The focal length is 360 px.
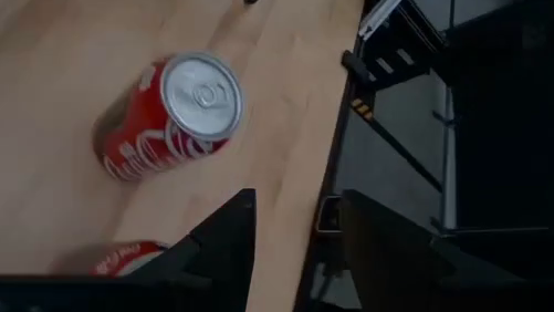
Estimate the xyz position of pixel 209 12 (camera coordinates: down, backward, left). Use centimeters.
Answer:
(-15.4, -37.9, 7.3)

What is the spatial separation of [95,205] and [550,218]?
7.700 ft

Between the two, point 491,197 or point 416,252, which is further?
point 491,197

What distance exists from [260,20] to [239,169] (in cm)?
19.1

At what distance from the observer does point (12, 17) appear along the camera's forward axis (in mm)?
255

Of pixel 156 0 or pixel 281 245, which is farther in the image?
pixel 281 245

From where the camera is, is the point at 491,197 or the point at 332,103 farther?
the point at 491,197

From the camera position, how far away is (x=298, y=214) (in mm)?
402

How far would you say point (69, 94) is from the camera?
271mm

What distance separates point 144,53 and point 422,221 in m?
2.141

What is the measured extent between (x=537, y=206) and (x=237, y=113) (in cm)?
235.3

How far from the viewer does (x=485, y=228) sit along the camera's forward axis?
2171 millimetres

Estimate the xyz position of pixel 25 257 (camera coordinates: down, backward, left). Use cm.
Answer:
(6.7, -23.4, 16.7)

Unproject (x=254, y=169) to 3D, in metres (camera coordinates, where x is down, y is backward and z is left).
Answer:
(0.014, -0.375, 0.023)

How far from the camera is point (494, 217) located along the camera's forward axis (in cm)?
216.5

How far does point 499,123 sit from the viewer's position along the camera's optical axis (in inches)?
94.53

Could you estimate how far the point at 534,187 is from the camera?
6.822 ft

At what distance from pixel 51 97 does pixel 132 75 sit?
0.068 metres

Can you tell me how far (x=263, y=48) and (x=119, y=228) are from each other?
258 millimetres

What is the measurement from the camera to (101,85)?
28.8 cm

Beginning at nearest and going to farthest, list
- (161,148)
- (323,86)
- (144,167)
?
(161,148), (144,167), (323,86)

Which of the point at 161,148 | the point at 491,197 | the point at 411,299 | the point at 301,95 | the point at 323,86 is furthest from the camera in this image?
the point at 491,197

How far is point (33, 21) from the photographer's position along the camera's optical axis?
264 mm
